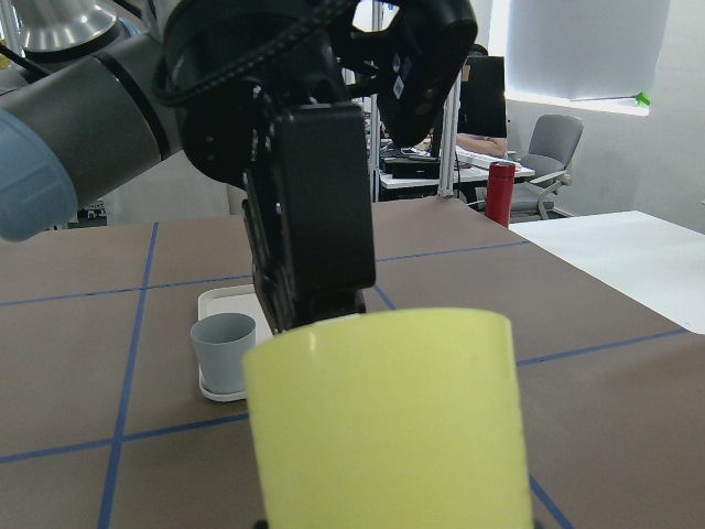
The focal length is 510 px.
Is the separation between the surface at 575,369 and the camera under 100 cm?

Yep.

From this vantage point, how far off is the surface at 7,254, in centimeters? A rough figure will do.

108 cm.

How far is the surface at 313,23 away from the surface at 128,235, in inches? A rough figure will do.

44 in.

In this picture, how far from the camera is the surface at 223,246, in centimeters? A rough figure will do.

112 cm.

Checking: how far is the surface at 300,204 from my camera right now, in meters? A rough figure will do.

0.18 m.

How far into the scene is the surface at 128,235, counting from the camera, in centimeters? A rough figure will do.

118 cm.

